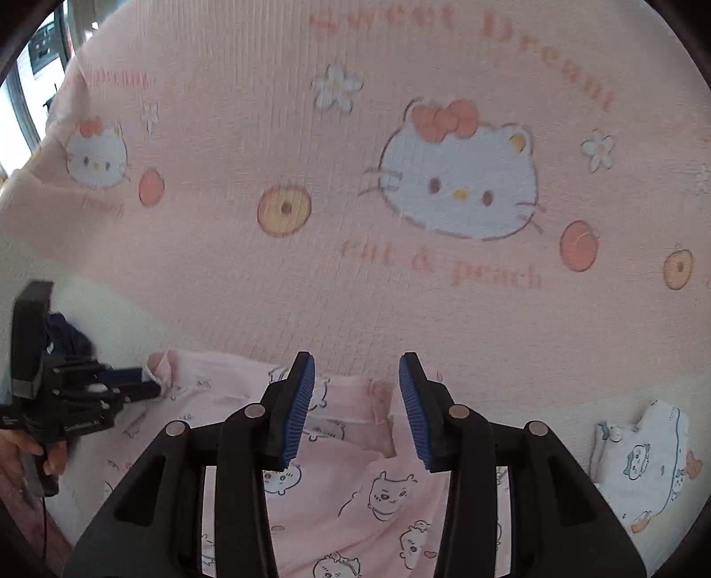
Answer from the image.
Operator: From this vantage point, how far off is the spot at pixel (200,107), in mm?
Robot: 260 millimeters.
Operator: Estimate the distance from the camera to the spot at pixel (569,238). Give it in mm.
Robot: 273 millimeters.
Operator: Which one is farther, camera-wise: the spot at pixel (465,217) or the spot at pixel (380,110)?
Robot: The spot at pixel (465,217).
